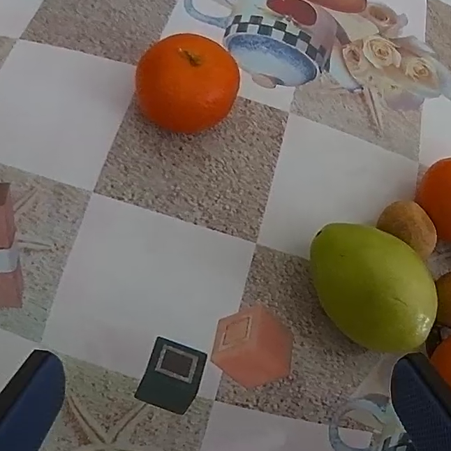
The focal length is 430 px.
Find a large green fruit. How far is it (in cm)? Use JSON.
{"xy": [371, 281], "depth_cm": 13.1}
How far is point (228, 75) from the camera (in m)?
0.149
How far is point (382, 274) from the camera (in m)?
0.131
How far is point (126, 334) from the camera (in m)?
0.147
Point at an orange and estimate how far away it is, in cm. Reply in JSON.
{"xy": [188, 79], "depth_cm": 14.3}
